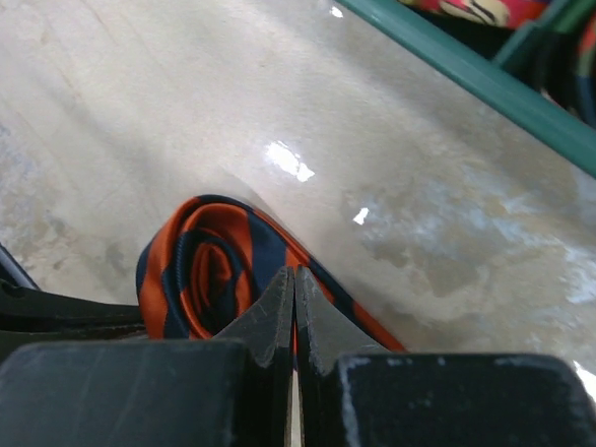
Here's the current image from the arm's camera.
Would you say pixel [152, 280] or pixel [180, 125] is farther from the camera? pixel [180, 125]
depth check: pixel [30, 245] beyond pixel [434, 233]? Yes
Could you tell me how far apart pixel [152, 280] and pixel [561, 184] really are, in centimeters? 16.0
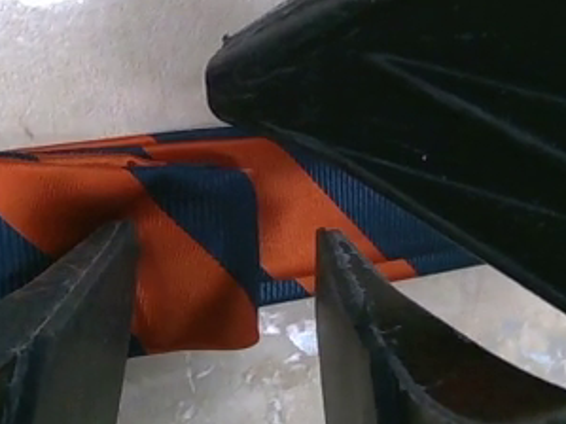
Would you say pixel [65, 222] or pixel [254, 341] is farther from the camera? pixel [254, 341]
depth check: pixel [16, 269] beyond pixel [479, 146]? Yes
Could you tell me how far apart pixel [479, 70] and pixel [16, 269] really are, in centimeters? 9.4
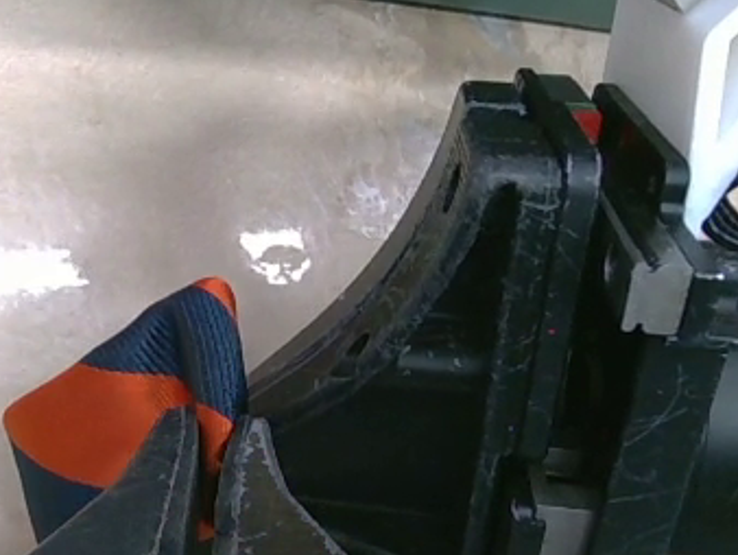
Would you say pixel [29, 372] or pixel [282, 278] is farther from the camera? pixel [282, 278]
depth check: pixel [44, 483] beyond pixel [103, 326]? No
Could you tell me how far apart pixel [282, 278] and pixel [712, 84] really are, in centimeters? 12.9
